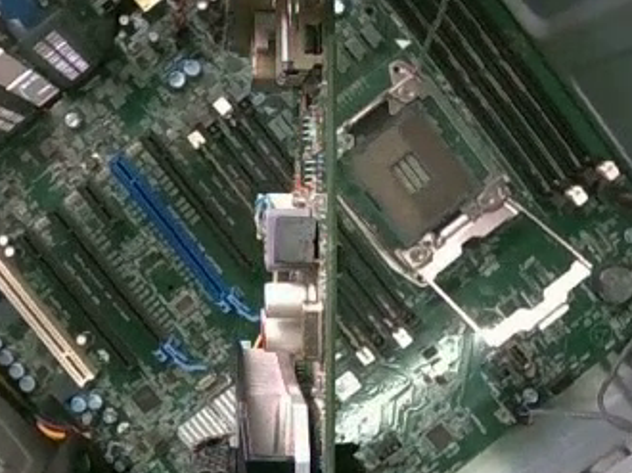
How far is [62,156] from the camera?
0.38m

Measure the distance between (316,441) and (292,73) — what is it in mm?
64

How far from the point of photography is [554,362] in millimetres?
418

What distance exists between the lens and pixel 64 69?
1.121 feet

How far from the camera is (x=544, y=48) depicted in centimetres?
40.4

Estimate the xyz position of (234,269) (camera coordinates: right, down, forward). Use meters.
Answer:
(-0.043, 0.017, 0.391)

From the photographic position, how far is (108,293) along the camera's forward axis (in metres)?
0.38

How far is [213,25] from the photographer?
0.38m

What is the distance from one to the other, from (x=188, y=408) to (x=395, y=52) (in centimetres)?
21.5

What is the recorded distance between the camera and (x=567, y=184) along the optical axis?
40.3 centimetres

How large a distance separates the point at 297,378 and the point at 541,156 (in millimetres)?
300

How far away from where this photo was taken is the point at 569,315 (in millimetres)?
418

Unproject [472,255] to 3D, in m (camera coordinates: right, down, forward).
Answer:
(0.081, 0.010, 0.409)

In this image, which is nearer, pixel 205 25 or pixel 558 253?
pixel 205 25

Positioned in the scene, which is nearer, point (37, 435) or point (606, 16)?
point (606, 16)

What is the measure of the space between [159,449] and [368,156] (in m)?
0.19

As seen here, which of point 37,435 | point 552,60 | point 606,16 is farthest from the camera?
point 552,60

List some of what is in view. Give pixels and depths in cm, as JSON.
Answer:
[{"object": "gpu", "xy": [297, 280], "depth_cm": 14.5}]
